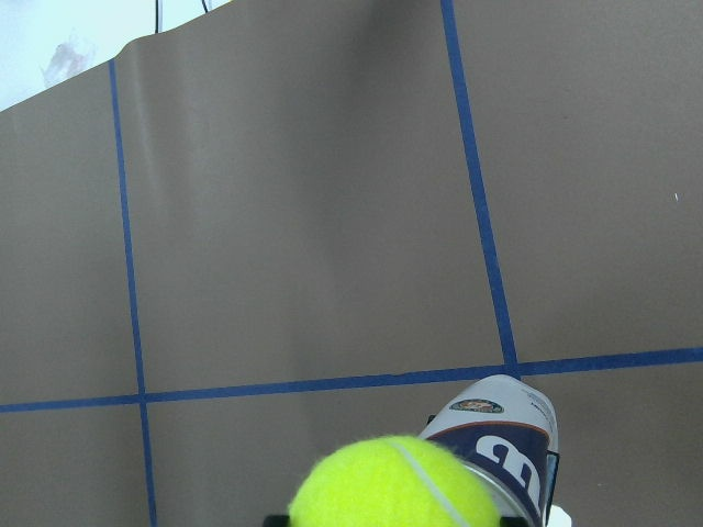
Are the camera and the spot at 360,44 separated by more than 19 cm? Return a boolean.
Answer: True
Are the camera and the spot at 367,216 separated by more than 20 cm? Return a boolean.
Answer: True
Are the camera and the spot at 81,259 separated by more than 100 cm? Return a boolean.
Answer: False
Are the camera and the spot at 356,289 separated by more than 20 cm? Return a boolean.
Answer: True
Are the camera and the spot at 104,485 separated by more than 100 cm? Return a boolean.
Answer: False
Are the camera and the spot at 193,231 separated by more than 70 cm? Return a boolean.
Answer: False
